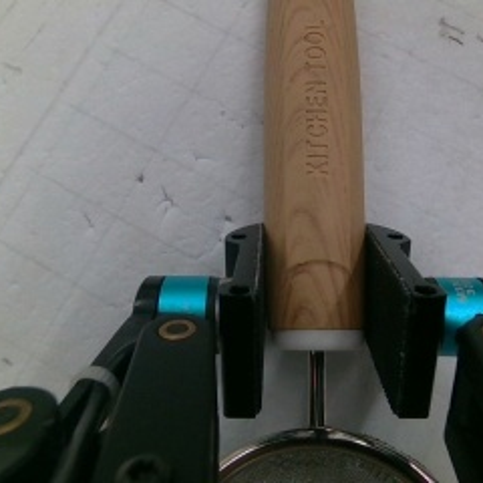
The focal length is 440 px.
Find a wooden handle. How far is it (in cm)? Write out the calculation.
Pixel: (314, 145)
Opposite edges: (267, 165), (361, 164)
Size in pixels = √((361 - 267)² + (165 - 164)²) = 94 px
True size ≈ 2.0 cm
Distance from the camera = focal length × true size / size in pixels = 440 × 2.0 / 94 = 9.4 cm
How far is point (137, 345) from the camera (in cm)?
6.4
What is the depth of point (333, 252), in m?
0.086
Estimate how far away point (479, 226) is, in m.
0.115
